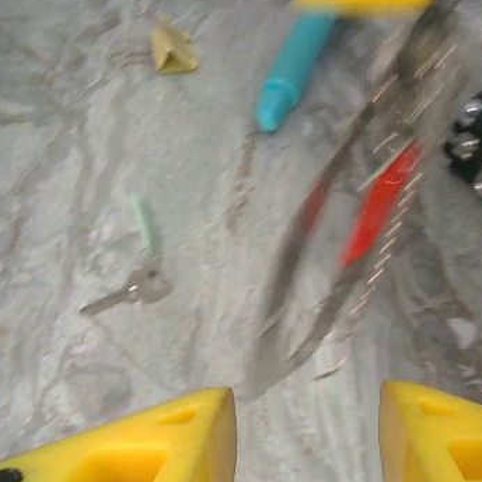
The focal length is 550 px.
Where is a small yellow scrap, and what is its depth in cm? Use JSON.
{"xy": [171, 48], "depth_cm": 45.6}
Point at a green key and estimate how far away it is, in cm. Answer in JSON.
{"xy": [152, 289], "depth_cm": 33.5}
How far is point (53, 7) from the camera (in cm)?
50.1
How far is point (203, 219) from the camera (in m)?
0.38
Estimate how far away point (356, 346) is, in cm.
33.2
